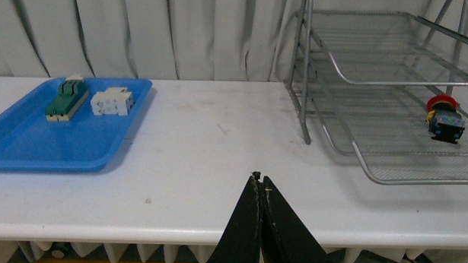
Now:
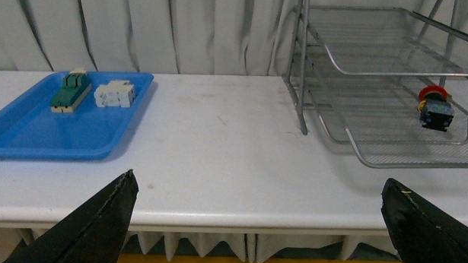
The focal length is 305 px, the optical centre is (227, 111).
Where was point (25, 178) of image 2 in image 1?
[17, 192]
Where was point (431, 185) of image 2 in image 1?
[441, 199]
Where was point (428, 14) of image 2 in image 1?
[434, 20]
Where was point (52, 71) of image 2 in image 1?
[48, 77]
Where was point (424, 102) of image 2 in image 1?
[433, 112]
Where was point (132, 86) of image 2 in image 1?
[129, 93]
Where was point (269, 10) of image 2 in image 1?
[270, 15]
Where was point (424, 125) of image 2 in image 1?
[433, 136]
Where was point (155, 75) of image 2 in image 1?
[154, 81]
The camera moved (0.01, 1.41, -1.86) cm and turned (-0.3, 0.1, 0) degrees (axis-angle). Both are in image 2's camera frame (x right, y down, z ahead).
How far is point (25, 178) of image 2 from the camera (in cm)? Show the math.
Same point in image 1: (17, 192)
Lens distortion: small
With the camera's turn undone = (17, 192) rotated by (0.3, -0.1, 0) degrees = (17, 190)
Parallax in y = 190 - 178 = 12 px
Pixels from centre = 190 - 111 = 79 px
Depth = (focal length · move down - pixels from centre · move ahead) / parallax = (305 · 1.41 - 79 · (-1.86)) / 12 = (430.05 - (-146.94)) / 12 = 576.99 / 12 = 48.1 cm
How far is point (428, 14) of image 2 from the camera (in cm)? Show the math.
Same point in image 1: (434, 20)
Lens distortion: small
With the camera's turn undone = (434, 20) rotated by (0.3, -0.1, 0) degrees = (434, 18)
Parallax in x = 434 - 428 = 6 px, too small to triangulate
Depth ≈ 65.2 cm
